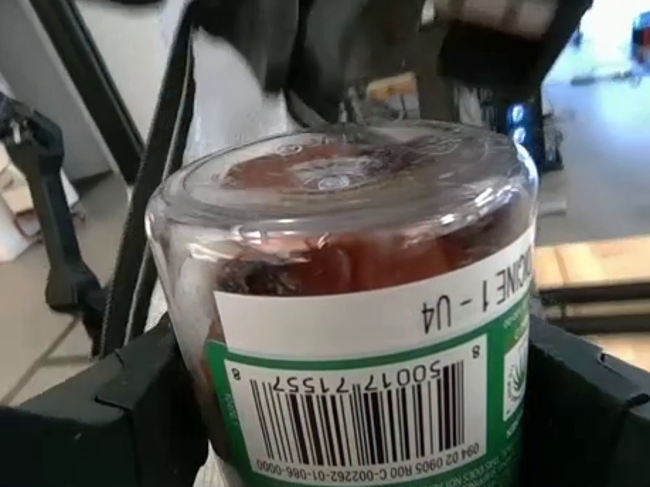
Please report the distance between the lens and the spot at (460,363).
approx. 6.4 cm
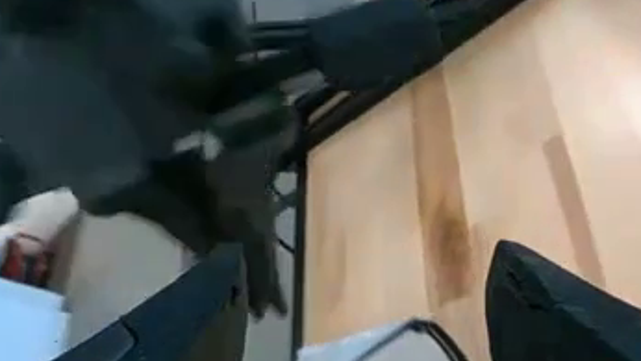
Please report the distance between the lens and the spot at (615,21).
approx. 43.8 cm
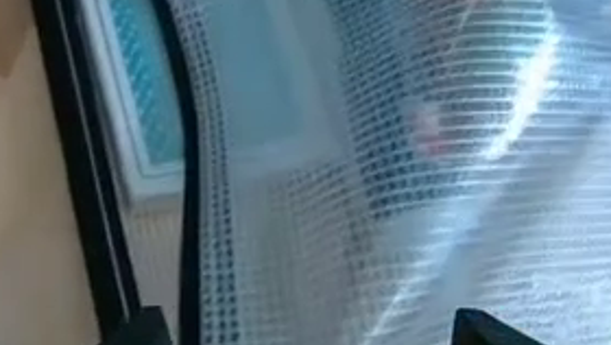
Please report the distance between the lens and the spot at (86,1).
approx. 23.1 cm
